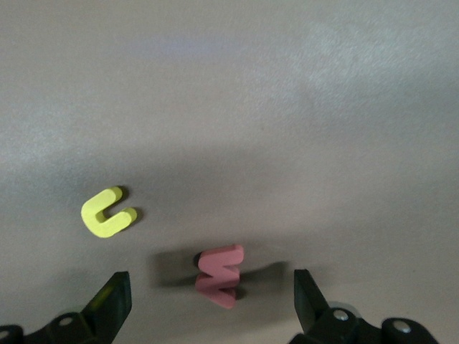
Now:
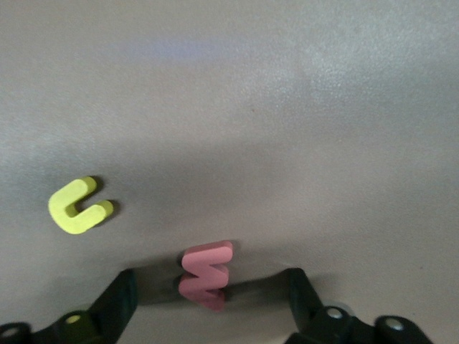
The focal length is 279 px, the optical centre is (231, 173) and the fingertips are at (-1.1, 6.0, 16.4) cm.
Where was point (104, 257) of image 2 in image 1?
[127, 258]
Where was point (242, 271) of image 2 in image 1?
[249, 262]
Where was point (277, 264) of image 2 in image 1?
[280, 255]
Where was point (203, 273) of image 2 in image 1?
[217, 274]
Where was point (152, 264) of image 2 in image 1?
[170, 264]
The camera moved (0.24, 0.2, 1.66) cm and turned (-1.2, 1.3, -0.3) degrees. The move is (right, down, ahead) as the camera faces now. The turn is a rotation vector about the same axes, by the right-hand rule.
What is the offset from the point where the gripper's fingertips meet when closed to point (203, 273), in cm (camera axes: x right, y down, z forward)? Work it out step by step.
Match in image 1: (217, 274)
Lens distortion: small
Corrected for the turn = (217, 274) rotated by (1.2, -1.3, 0.3) degrees = (210, 267)
Parallax in x = 210 - 203 = 7 px, too small to triangulate
Depth by eye ≈ 13.8 cm
Right of the camera = (x - centre x) × depth / focal length = (203 - 231) × 13.8 / 279 = -1.4 cm
Down from the camera = (y - centre y) × depth / focal length = (273 - 173) × 13.8 / 279 = 4.9 cm
Offset = (right, down, depth) - fingertips = (-1.4, 4.9, 13.8) - (-1.1, 6.0, 16.4) = (-0.3, -1.1, -2.6) cm
Would closing now pinch that exact spot? maybe
